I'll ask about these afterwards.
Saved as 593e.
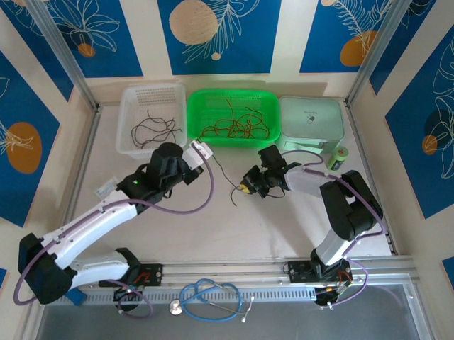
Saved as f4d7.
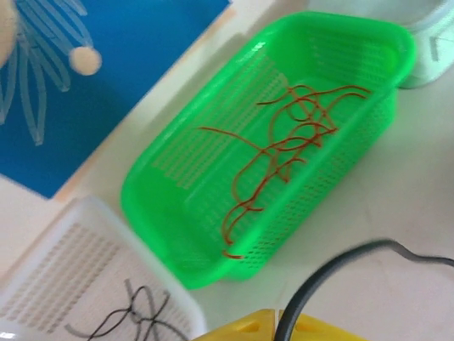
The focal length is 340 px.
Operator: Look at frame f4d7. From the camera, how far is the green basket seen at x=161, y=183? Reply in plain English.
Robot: Looks like 496 mm.
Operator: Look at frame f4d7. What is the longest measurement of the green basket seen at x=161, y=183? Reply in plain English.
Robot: Probably 363 mm.
